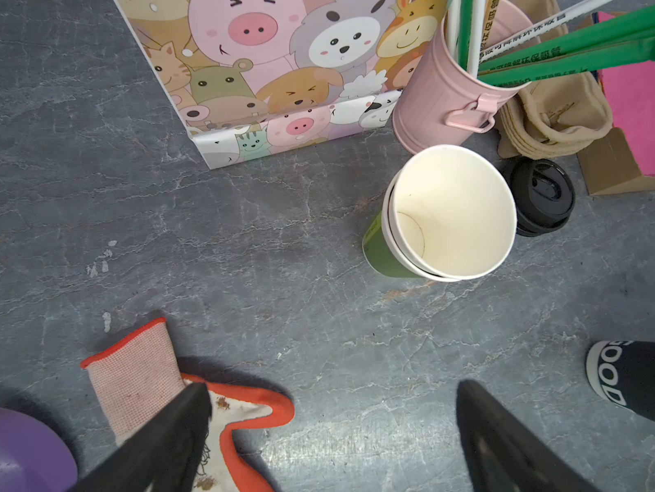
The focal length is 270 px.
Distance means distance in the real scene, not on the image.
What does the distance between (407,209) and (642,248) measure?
339 millimetres

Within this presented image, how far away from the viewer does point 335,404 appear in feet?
0.884

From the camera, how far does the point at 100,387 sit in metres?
0.228

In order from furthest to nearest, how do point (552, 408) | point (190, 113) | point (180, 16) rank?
point (552, 408)
point (190, 113)
point (180, 16)

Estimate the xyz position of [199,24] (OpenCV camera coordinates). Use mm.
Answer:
(-67, -109, 143)

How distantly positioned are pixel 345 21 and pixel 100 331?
308 millimetres

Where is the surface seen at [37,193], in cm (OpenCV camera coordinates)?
(-28.0, -4.7, 26.4)

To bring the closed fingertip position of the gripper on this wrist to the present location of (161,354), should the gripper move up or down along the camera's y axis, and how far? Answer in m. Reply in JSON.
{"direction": "down", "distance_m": 0.037}

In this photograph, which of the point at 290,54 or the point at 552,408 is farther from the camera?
the point at 552,408

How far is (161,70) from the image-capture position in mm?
164

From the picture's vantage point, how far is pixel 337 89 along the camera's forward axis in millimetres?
231

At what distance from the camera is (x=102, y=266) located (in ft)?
0.857

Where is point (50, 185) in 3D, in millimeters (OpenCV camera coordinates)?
(-271, -56, 267)

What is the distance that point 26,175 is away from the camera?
0.266 meters

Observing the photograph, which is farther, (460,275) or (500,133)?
(500,133)

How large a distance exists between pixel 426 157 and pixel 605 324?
1.081 ft

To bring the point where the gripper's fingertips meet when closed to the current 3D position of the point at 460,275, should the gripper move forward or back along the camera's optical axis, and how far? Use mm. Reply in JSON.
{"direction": "forward", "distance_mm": 80}

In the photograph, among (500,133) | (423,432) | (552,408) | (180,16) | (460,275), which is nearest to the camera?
(180,16)

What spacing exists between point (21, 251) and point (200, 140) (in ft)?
0.640

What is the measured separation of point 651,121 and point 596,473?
38.2 cm

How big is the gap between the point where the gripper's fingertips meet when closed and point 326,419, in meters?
0.200

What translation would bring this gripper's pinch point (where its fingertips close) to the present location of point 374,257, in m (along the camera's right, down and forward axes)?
(0.047, -0.039, 0.174)

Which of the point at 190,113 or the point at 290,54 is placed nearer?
the point at 290,54

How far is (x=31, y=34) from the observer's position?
0.291m

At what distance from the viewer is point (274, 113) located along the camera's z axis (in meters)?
0.236

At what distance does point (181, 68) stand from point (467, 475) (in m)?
0.403

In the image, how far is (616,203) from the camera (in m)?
0.366
